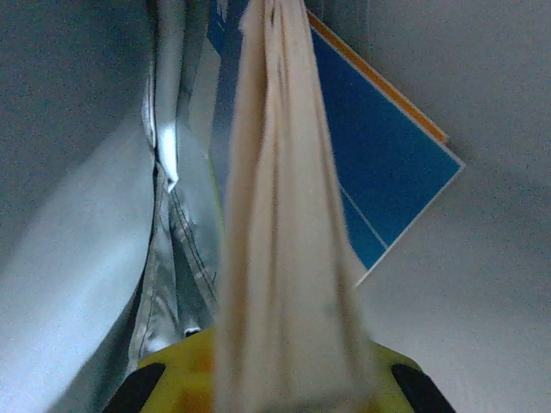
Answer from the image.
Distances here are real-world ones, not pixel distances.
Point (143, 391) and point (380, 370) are 0.042 metres apart.
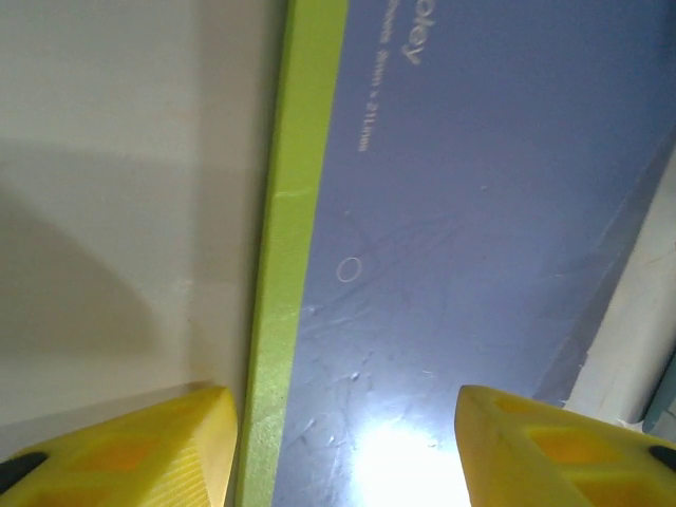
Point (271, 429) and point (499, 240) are 0.083 metres apart.
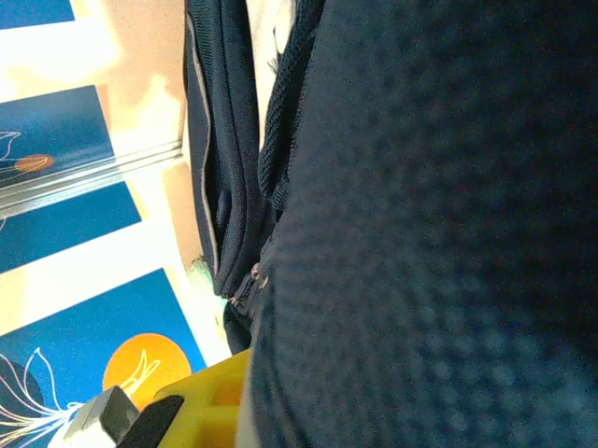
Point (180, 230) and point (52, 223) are 0.243 metres apart.
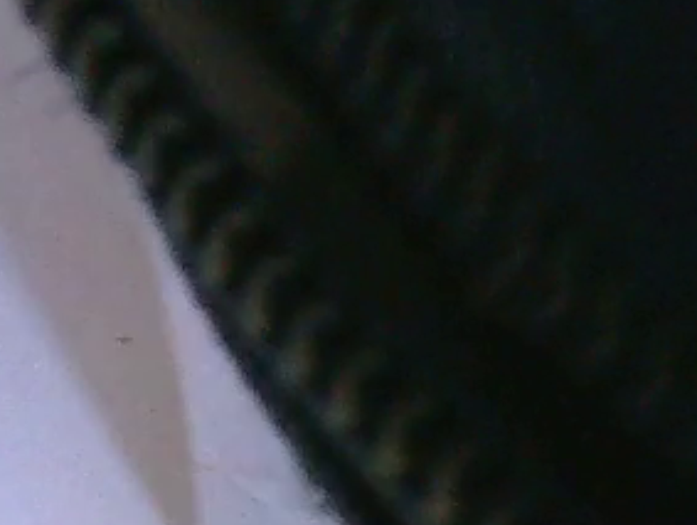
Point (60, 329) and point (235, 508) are 0.026 metres apart.
